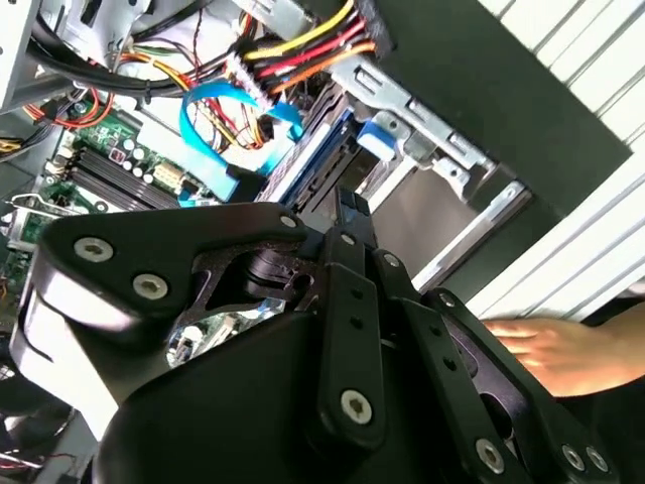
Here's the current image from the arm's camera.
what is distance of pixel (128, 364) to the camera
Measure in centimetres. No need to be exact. 7 centimeters
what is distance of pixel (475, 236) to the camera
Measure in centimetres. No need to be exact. 18 centimeters
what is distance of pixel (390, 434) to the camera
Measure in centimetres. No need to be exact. 7 centimeters
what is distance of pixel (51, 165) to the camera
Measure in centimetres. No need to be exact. 30 centimeters
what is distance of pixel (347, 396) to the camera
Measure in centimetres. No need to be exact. 7 centimeters
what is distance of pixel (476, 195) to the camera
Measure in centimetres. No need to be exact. 17 centimeters
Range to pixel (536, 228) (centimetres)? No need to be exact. 17 centimeters
